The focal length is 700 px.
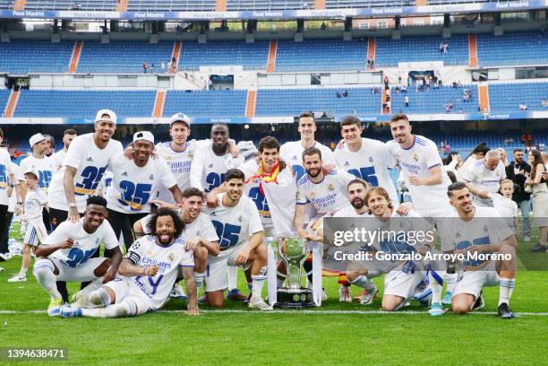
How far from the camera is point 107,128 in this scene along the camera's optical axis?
8.07 metres

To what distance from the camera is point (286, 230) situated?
812cm

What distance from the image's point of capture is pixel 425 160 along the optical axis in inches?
341

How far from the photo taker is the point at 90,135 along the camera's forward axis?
8375mm

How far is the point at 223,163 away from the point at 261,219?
87 centimetres

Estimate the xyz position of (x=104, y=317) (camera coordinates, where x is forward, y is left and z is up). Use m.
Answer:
(6.89, 1.68, -1.32)

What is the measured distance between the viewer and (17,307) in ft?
25.2

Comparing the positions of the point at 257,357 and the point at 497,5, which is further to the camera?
the point at 497,5

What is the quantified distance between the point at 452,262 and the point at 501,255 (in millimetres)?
496

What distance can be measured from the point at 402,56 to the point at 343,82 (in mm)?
4431

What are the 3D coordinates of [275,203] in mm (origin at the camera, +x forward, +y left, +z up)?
(8156, -16, -235)

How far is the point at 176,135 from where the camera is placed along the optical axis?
29.2 ft

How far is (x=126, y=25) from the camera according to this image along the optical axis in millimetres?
48250

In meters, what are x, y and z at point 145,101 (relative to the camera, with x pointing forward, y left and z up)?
(43.72, 8.05, 5.07)

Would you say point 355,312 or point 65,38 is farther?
point 65,38

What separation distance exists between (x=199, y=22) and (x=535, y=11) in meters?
22.3

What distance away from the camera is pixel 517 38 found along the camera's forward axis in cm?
4512

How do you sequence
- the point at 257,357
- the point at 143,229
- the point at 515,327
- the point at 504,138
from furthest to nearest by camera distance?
1. the point at 504,138
2. the point at 143,229
3. the point at 515,327
4. the point at 257,357

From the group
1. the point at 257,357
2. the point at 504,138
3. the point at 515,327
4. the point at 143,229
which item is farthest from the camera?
the point at 504,138

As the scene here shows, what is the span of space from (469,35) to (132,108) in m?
22.5

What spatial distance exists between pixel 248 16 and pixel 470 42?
1460 cm

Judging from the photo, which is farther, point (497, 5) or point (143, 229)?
point (497, 5)

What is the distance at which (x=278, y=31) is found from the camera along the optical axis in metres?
48.0
